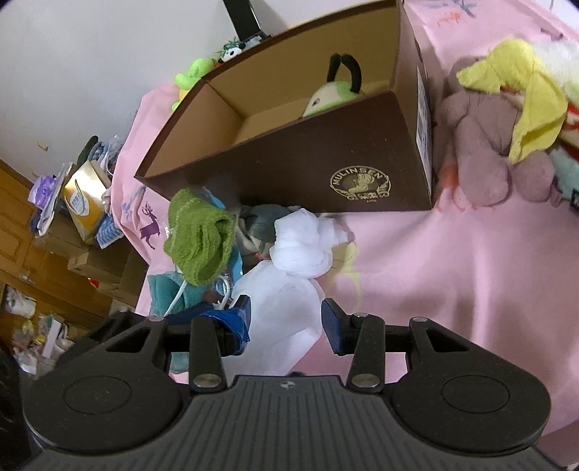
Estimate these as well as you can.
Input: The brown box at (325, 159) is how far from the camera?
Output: ~16.7 cm
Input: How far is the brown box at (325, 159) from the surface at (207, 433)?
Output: ~15.9 cm
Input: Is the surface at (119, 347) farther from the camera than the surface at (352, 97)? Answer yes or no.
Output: no
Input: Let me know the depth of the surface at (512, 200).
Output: ~14.5 cm
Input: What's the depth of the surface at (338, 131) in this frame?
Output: ~14.1 cm
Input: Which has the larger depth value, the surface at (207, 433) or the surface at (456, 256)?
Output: the surface at (456, 256)
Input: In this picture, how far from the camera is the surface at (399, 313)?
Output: ~16.4 cm
